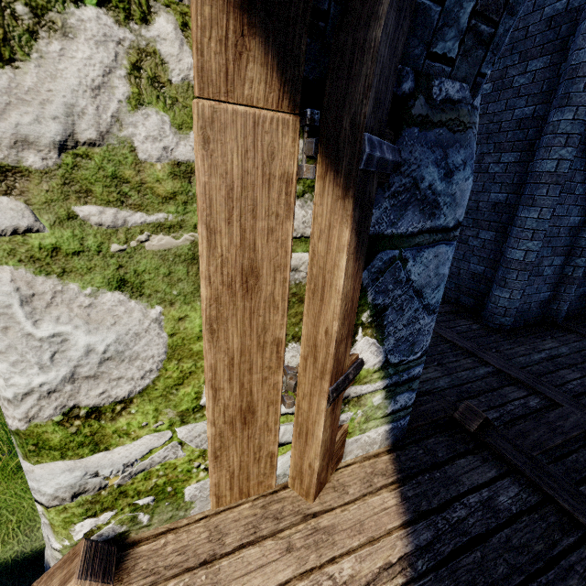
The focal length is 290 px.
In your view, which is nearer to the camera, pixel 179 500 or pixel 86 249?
pixel 86 249

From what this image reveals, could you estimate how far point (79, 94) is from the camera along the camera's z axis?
0.91 metres

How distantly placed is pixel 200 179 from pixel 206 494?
175cm

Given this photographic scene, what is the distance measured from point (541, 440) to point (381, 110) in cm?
380

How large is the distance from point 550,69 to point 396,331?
6332 millimetres

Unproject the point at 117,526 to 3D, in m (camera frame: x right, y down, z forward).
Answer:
(-0.94, 1.25, 1.56)

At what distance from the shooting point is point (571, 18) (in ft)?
15.4

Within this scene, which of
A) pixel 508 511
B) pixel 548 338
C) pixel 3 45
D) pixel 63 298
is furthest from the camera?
pixel 548 338

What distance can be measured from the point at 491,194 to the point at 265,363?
6643mm

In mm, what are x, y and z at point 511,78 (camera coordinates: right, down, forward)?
(4134, -4065, 5547)

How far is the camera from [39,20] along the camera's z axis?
2.72 ft

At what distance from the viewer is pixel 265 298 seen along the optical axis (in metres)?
1.41

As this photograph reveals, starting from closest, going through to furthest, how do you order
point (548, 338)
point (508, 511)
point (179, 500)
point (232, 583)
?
point (232, 583)
point (179, 500)
point (508, 511)
point (548, 338)

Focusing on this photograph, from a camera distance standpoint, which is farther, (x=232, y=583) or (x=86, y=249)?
(x=232, y=583)

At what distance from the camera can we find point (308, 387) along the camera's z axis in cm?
160

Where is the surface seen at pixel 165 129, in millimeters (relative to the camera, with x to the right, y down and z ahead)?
(-450, -575, 1031)

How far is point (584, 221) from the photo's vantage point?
555cm

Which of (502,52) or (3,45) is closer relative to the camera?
(3,45)

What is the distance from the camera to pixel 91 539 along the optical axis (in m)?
1.45

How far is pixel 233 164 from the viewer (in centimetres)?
115

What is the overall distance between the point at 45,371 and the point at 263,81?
4.57 feet

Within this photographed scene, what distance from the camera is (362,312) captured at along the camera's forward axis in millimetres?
1708

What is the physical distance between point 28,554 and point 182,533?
7.04 ft
